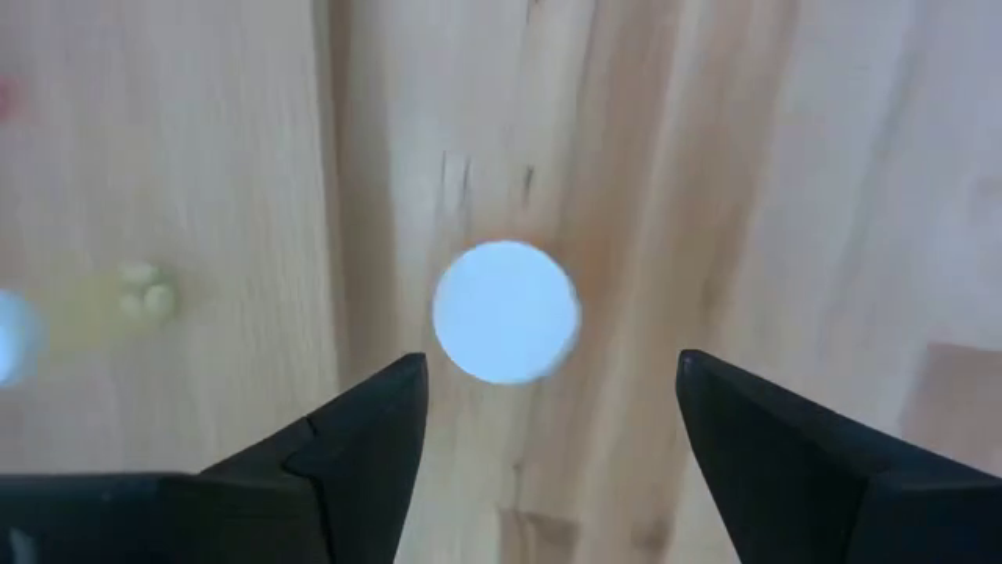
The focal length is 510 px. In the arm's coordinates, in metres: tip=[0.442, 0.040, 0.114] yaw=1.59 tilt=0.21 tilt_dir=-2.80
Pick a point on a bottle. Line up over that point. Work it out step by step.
Bottle: pixel (504, 310)
Spot straight below the gripper: (550, 325)
Offset right in the picture ≈ -0.014 m
Offset up in the picture ≈ 0.004 m
Picture right, in the arm's axes = (cos(yaw), sin(yaw)) = (cos(1.59), sin(1.59)) = (-0.019, 1.000)
Picture up, in the arm's axes = (-sin(yaw), cos(yaw)) = (-1.000, -0.019)
Move = offset right × picture right + offset up × picture up = -0.014 × (-0.019, 1.000) + 0.004 × (-1.000, -0.019) = (-0.004, -0.014) m
New position = tip + move = (0.442, 0.040) + (-0.004, -0.014) = (0.438, 0.026) m
Distance to move = √((-0.004)² + (-0.014)²) = 0.015 m
Lined up already (within 0.02 m)? 0.015 < 0.02, so yes
